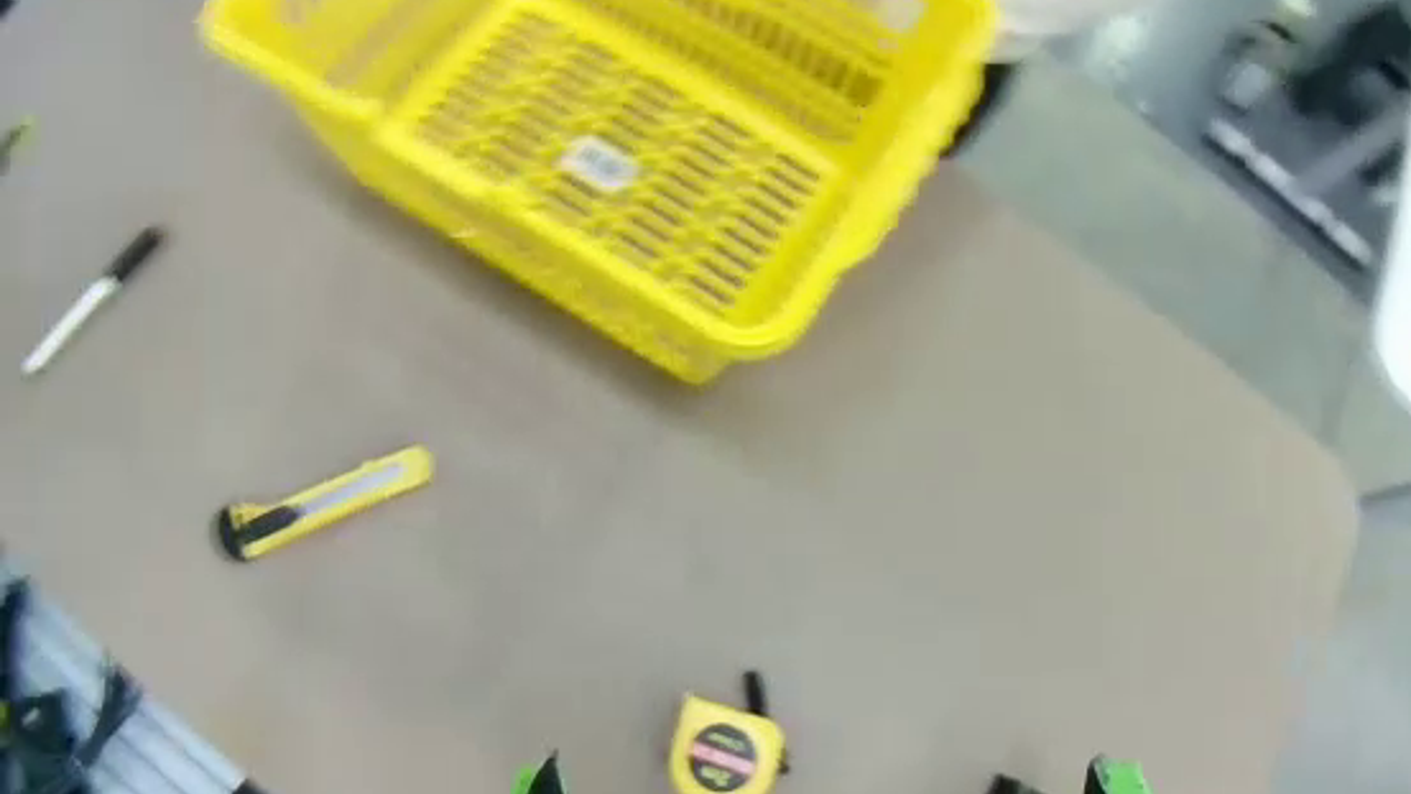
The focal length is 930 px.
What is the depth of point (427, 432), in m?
0.521
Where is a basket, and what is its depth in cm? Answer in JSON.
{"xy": [667, 82], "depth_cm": 58.5}
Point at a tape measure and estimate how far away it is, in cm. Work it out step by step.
Pixel: (728, 754)
Edge pixels: (670, 770), (780, 729)
Apparent size = √((780 - 670)² + (770 - 729)²) = 117 px
Actual size ≈ 6.6 cm
Depth = focal length · actual size / apparent size = 930 · 6.6 / 117 = 52.5 cm
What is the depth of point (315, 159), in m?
0.534
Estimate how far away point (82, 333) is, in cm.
47.9
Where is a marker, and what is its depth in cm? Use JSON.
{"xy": [144, 243], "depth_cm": 49.2}
